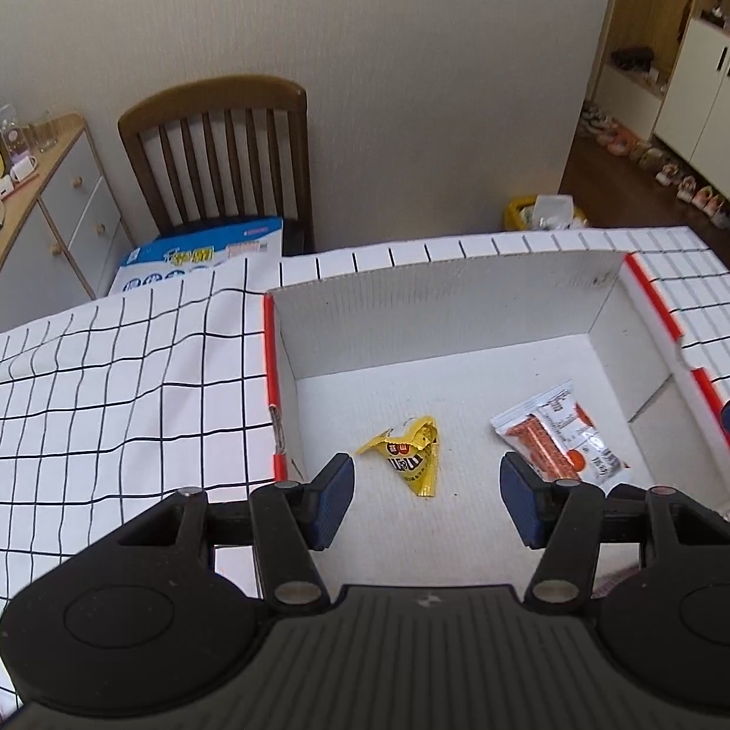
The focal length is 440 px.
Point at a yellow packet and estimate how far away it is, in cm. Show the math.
Location: (410, 447)
Opposite edges: (397, 471), (432, 418)
Apparent span = √((432 - 397)² + (471 - 418)²) = 64 px
True span ≈ 4.4 cm
Distance from the camera = focal length · true span / apparent span = 440 · 4.4 / 64 = 30.3 cm
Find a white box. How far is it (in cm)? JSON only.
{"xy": [456, 341], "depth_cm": 35.8}
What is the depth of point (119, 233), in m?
0.853
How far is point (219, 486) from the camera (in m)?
0.294
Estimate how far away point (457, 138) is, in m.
1.048
